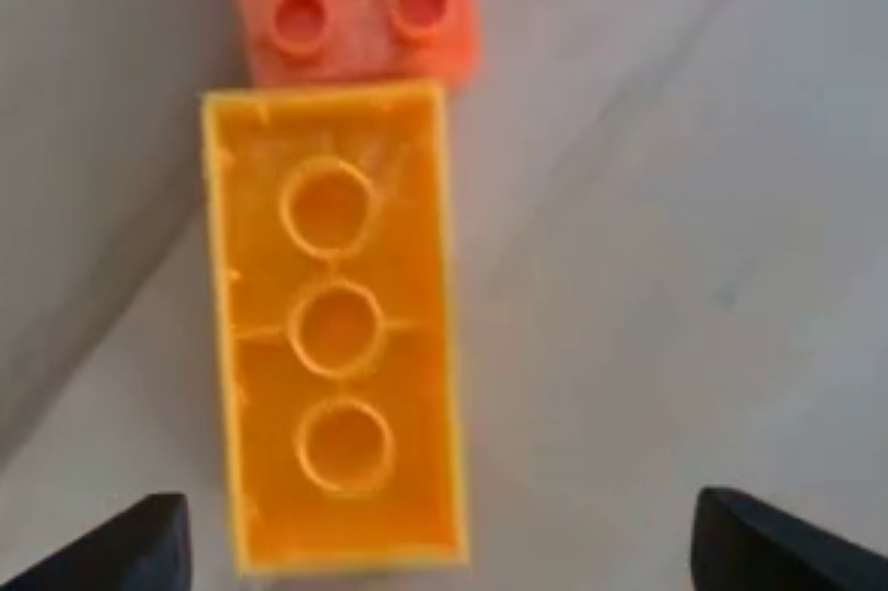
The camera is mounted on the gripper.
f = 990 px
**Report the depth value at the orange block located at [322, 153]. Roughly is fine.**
The depth of the orange block located at [322, 153] is 0.14 m.

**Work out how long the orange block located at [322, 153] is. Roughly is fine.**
The physical length of the orange block located at [322, 153] comes to roughly 0.07 m.

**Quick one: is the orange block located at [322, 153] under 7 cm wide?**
yes

